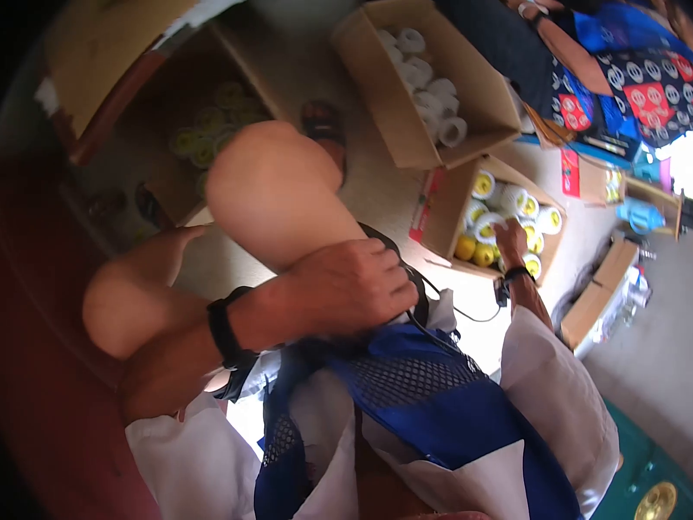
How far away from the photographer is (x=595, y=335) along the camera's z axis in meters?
0.90

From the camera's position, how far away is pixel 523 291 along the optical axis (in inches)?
16.92

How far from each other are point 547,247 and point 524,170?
1.313 feet

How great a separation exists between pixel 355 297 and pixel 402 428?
0.377 feet

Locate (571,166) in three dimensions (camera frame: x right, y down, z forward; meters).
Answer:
(0.933, -0.411, 0.769)

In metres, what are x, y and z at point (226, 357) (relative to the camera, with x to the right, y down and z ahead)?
(-0.118, 0.091, 0.226)

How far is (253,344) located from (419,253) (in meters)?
0.65

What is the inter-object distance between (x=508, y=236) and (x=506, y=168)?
0.17 metres

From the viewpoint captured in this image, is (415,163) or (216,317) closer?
(216,317)

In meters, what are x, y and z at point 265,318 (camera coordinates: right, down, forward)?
(-0.073, 0.051, 0.226)

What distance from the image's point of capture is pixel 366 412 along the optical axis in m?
0.17

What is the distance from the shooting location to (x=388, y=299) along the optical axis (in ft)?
0.79

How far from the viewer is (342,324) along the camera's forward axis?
0.755 ft

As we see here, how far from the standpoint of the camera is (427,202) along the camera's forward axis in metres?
0.69

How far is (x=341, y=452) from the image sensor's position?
0.492 feet

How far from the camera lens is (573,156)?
2.404 ft

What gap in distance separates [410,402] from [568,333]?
1338 mm

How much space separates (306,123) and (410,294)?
0.56 meters

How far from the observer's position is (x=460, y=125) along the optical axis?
0.59 m
